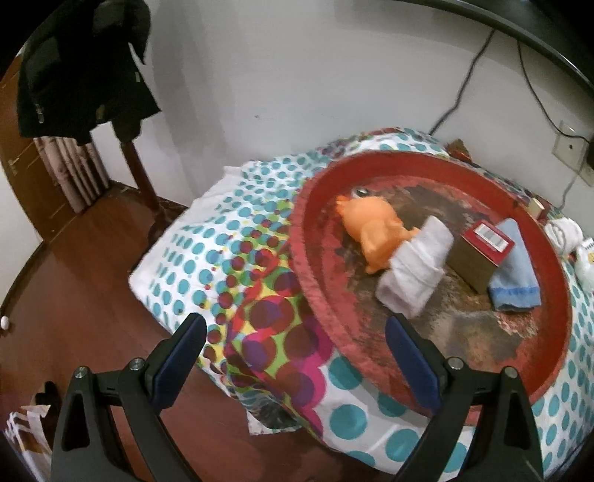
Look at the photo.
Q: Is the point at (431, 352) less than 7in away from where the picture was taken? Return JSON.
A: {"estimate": true}
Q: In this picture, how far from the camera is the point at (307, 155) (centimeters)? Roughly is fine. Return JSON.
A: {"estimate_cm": 56}
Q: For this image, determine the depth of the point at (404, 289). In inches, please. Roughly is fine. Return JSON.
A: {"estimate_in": 6}
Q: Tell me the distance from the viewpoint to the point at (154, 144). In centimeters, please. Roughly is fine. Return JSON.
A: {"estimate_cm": 90}
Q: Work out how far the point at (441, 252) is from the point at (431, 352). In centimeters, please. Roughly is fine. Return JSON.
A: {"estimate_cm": 9}
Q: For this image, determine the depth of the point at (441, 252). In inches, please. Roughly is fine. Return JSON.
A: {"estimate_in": 5}
